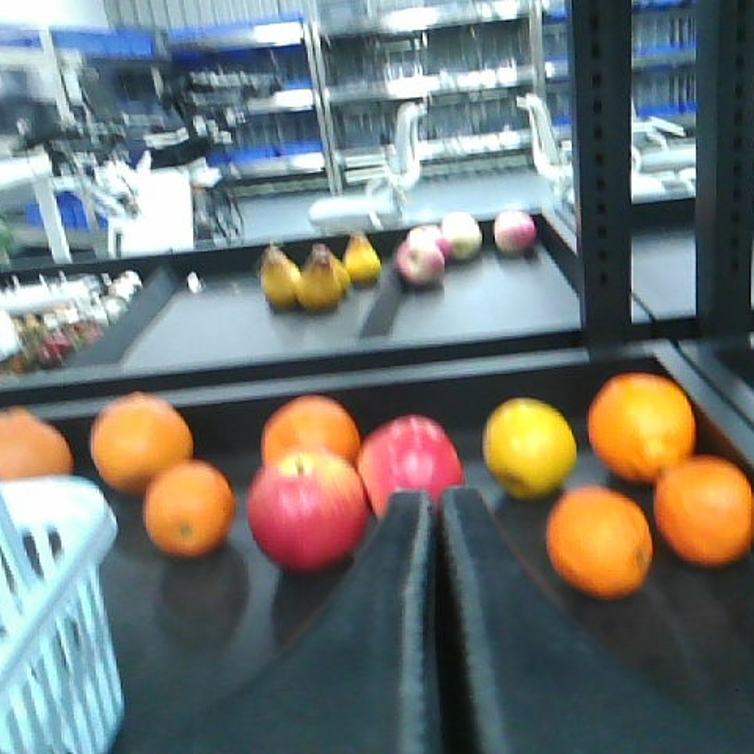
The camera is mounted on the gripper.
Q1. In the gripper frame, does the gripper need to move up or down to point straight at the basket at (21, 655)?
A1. Down.

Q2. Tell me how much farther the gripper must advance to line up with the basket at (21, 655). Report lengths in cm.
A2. ~19.2 cm.

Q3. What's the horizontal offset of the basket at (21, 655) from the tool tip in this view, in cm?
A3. 18.9 cm left.

